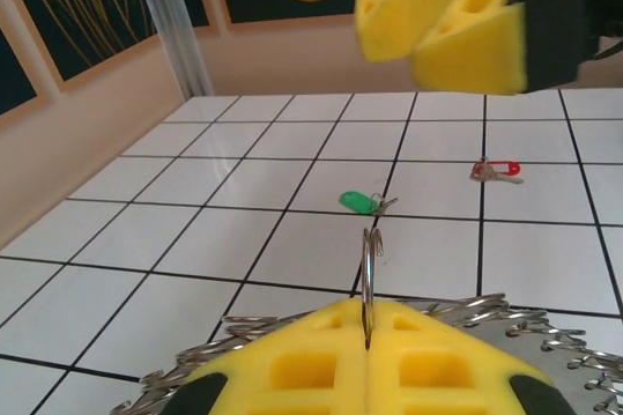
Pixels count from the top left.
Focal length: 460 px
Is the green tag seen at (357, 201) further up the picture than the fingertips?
yes
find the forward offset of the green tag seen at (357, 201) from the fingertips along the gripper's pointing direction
338 mm
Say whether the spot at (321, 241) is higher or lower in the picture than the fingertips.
higher
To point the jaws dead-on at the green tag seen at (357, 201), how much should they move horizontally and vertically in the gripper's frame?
left 8 mm, down 181 mm
